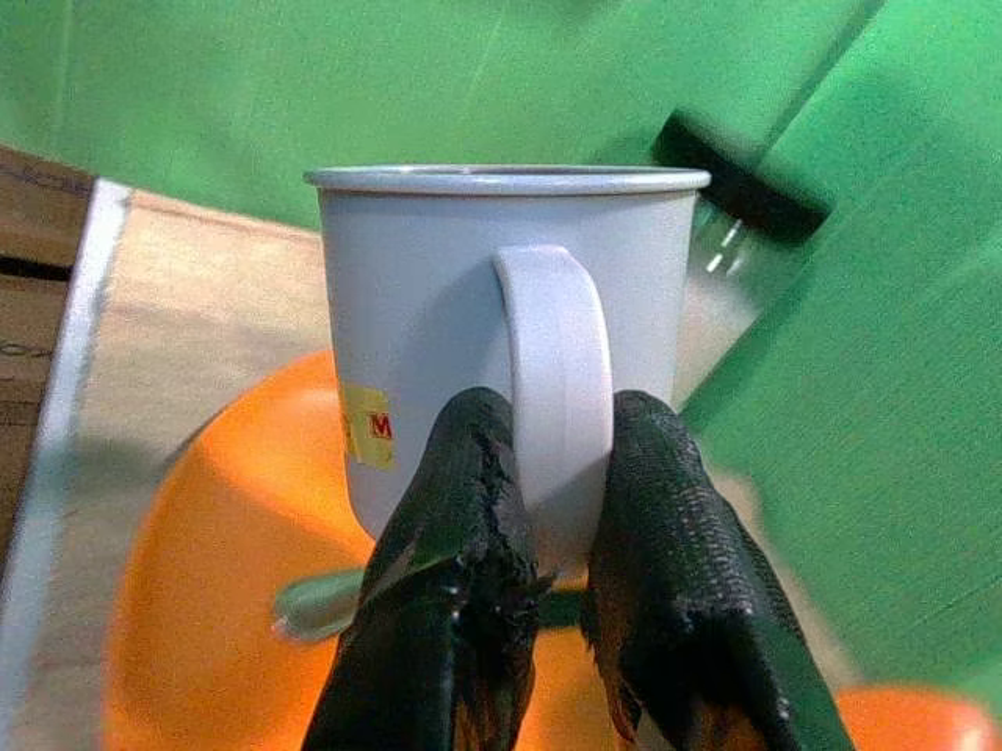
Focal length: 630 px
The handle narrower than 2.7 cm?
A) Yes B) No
A
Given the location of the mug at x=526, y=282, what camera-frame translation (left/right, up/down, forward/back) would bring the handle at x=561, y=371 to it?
Left by 0.4 cm, up by 1.2 cm, forward by 1.1 cm
